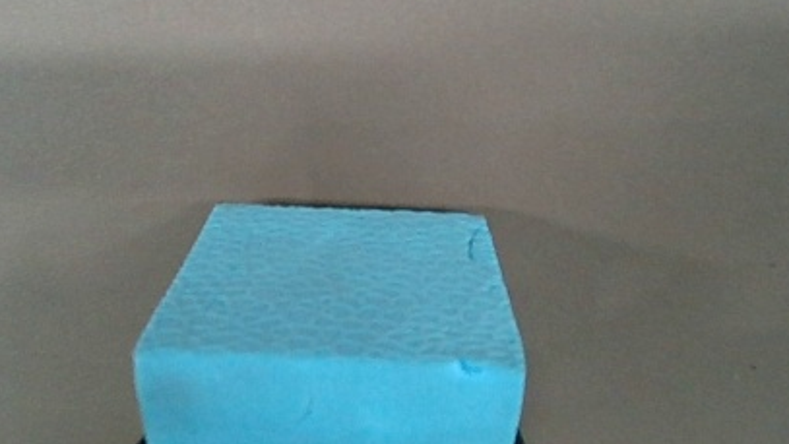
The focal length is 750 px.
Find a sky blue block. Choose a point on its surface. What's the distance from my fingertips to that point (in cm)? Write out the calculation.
Where the fingertips would meet: pixel (342, 441), depth ≈ 16.4 cm
Sky blue block: pixel (330, 363), depth ≈ 11.1 cm
Ahead = object depth − fingertip depth = 11.1 − 16.4 = -5.3 cm
Right of the fingertips ≈ 0.2 cm
Down from the fingertips ≈ -3.2 cm
Distance = √(ahead² + right² + down²) = √((-5.3)² + 0.2² + (-3.2)²) = 6.2 cm
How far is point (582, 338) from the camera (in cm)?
17.9
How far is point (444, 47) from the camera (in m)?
0.157
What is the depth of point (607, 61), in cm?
15.8
